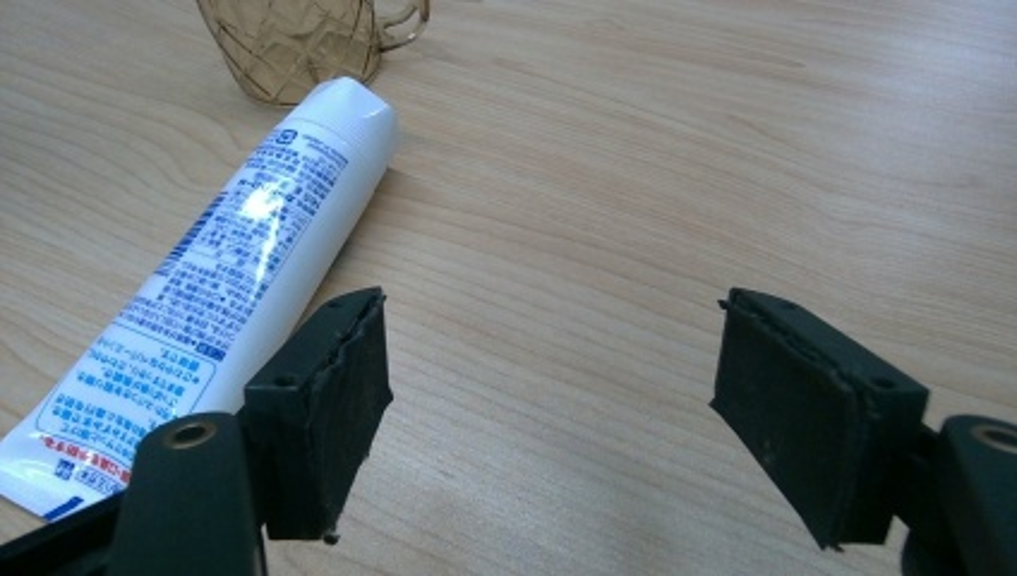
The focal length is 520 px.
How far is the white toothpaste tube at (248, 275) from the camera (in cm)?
14.8
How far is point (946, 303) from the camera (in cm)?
17.2
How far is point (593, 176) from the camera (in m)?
0.21
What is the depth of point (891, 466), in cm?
6.6
